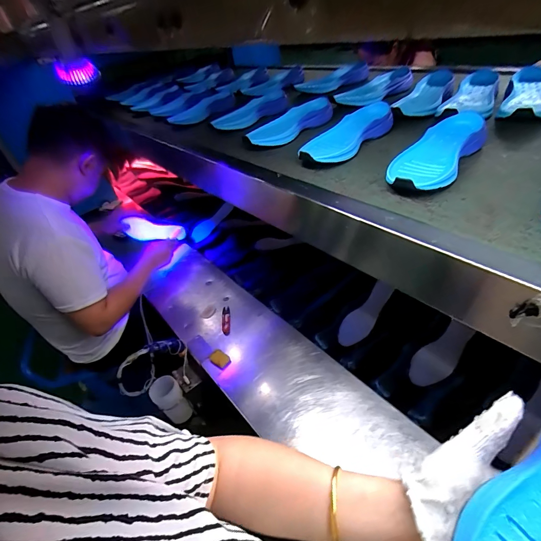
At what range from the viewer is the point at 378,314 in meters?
0.859

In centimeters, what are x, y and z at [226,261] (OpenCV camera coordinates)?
(-17.4, -3.6, 129.6)

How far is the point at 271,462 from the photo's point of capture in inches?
12.54

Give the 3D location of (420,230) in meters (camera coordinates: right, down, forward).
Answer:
(0.189, -0.051, 0.412)

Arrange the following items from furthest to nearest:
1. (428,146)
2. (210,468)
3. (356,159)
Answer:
(356,159)
(428,146)
(210,468)

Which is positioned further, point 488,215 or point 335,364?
point 335,364

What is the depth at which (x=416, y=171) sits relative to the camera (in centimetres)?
50.5

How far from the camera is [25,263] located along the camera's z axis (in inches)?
33.91

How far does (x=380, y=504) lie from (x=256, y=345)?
60.8 cm

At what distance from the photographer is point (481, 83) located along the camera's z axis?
74.8 centimetres

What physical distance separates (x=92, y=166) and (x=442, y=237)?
0.990m

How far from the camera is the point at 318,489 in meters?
0.297

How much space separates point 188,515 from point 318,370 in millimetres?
574

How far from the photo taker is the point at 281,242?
1098mm

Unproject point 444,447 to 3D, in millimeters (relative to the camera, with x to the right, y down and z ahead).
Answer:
(147, 149, 277)

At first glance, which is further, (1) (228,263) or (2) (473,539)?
(1) (228,263)

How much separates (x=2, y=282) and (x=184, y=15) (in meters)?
0.904

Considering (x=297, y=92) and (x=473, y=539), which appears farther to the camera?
(x=297, y=92)

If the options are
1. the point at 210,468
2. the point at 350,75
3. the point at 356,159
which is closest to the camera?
the point at 210,468

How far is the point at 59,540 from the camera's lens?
0.164m

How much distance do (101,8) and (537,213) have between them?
76.3 cm

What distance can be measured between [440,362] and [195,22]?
0.777m

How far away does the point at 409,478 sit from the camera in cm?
27.0
